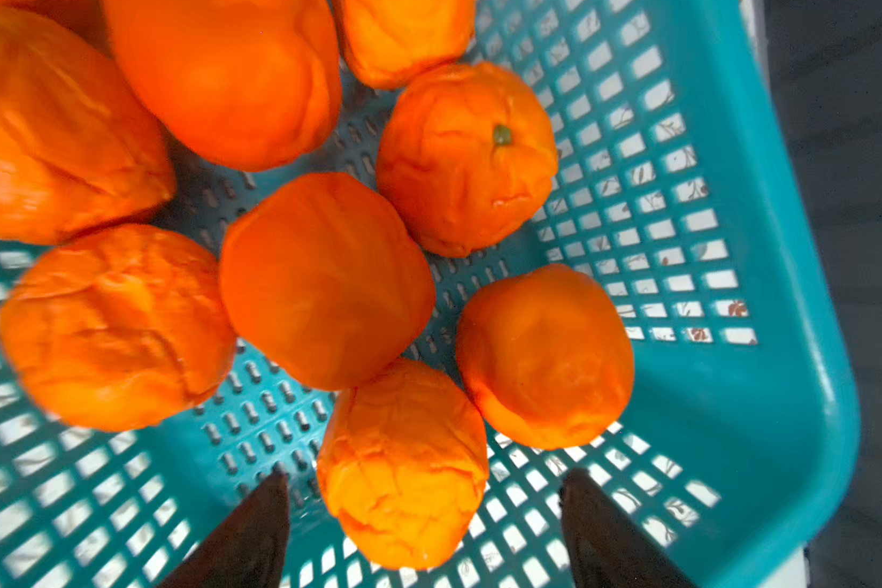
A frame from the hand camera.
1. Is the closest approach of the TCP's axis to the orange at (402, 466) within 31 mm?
Yes
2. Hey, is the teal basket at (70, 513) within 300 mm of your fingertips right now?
Yes
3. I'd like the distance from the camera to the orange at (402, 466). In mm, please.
Roughly 120 mm.
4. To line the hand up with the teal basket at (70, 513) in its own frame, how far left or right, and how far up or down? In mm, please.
126 mm left, 32 mm down.
